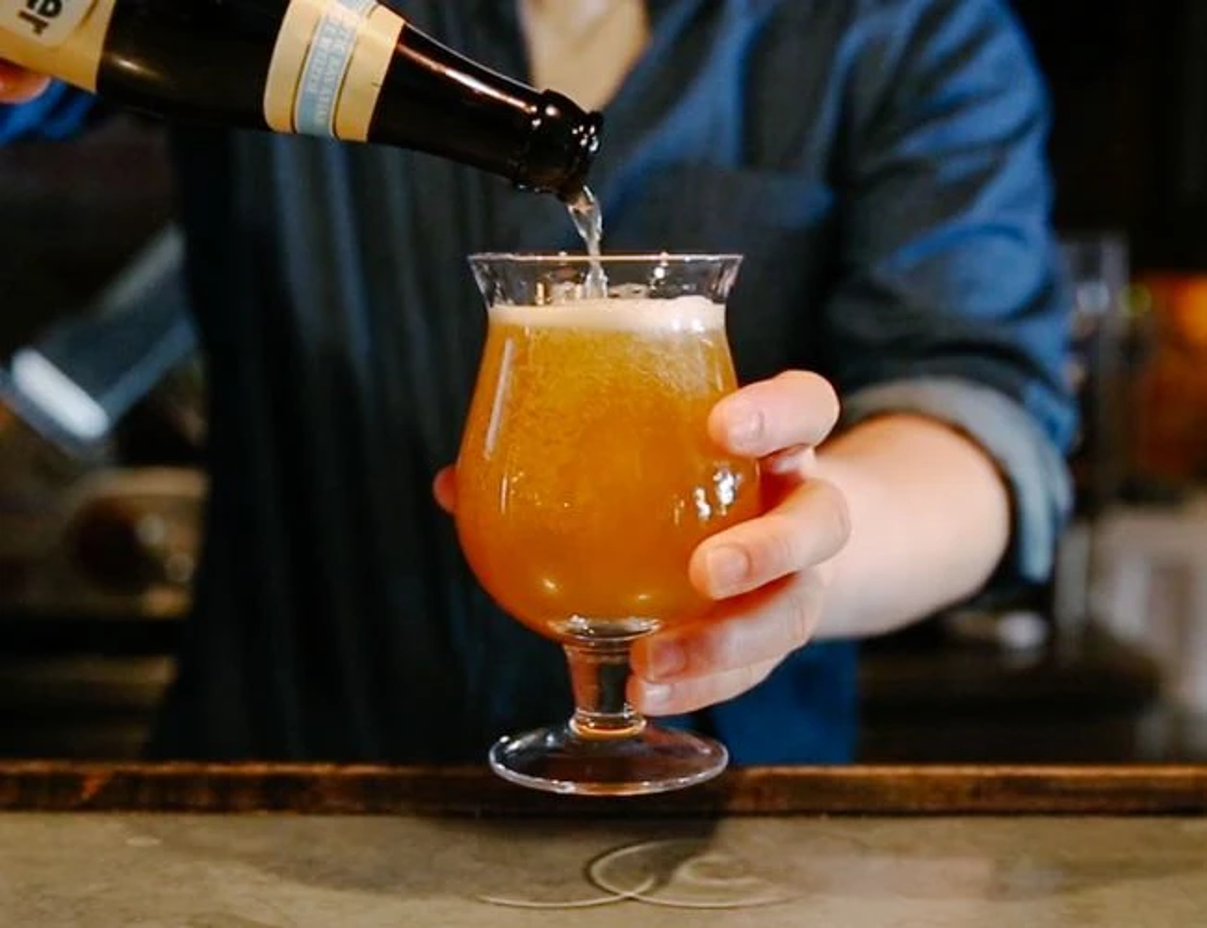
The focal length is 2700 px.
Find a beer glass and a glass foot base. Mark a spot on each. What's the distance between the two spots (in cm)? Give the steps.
Beer glass: at (598, 489), depth ≈ 75.6 cm
Glass foot base: at (608, 761), depth ≈ 80.3 cm
Gap across the image ≈ 8.2 cm
Depth gap = 80.3 - 75.6 = 4.7 cm
Straight-line distance = √(gap across the image² + depth gap²) = √(8.2² + 4.7²) = 9.5 cm
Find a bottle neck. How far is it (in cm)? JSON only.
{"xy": [483, 119], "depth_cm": 80.0}
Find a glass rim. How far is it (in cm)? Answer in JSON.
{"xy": [600, 258], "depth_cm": 76.2}
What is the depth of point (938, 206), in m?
0.978
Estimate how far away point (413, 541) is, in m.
1.022
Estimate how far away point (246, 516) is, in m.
1.044
